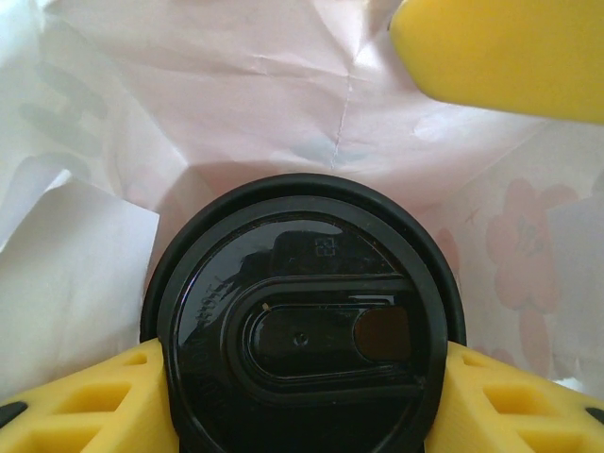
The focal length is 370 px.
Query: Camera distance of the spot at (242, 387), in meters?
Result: roughly 0.08 m
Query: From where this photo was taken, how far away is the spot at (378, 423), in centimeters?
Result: roughly 8 cm
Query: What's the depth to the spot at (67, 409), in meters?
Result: roughly 0.06 m
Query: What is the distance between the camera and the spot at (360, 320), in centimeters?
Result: roughly 9 cm
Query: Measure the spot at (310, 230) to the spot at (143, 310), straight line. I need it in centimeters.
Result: roughly 5 cm
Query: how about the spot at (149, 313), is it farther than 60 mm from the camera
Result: yes
